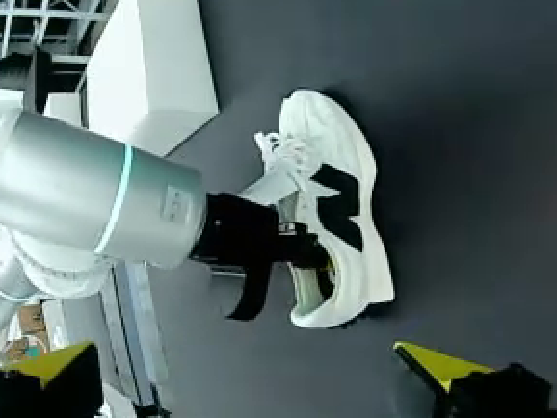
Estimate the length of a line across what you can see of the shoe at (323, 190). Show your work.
Real span ~ 27.7 cm
Opposite edges: (304, 92), (348, 320)
Span in pixels = sqrt((348 - 304)**2 + (320 - 92)**2) = 232 px
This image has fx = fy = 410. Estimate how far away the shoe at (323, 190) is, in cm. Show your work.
Depth = focal length * real span / span in pixels = 410 * 27.7 / 232 = 49.0 cm
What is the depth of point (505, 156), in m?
0.333
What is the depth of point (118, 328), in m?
1.389
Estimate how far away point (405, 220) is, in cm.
43.5
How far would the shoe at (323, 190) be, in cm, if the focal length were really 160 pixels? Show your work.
Depth = focal length * real span / span in pixels = 160 * 27.7 / 232 = 19.1 cm
